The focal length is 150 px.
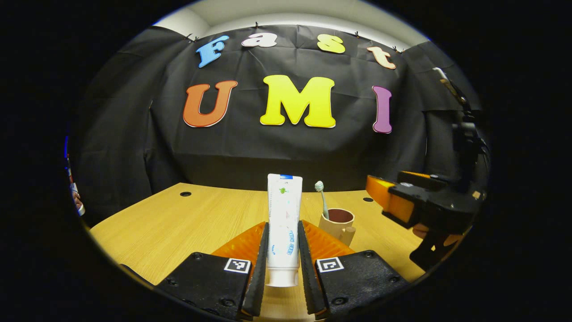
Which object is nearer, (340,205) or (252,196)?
(340,205)

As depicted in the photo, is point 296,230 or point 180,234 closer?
point 296,230

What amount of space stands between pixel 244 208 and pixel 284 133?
1.243 feet

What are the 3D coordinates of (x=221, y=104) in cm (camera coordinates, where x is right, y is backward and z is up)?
(-28.8, -56.8, 31.2)

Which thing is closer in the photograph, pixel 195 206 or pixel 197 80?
pixel 195 206

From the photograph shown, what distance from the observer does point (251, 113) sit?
1.920ft

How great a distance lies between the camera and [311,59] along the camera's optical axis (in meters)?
0.56

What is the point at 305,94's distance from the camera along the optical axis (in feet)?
1.89

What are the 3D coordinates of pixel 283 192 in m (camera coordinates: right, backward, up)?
(0.000, -0.140, -0.033)

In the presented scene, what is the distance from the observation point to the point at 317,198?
56.3 cm

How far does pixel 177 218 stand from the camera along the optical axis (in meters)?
0.30

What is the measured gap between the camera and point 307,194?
2.002ft

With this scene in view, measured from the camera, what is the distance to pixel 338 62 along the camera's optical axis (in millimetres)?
562

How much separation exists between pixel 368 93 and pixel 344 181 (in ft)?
1.78

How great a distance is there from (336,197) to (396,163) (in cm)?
43.2

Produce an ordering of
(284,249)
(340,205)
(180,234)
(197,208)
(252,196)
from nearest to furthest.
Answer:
1. (284,249)
2. (180,234)
3. (197,208)
4. (340,205)
5. (252,196)

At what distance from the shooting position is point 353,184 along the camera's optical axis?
0.66 meters

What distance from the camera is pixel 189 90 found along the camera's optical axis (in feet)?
1.73

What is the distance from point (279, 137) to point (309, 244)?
1.790ft

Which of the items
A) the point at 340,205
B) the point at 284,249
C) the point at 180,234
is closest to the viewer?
the point at 284,249

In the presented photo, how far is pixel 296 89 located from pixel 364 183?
2.064 ft

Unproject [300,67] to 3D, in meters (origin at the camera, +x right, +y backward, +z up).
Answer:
(0.086, -0.556, 0.544)

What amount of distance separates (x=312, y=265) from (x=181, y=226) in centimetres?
37.4
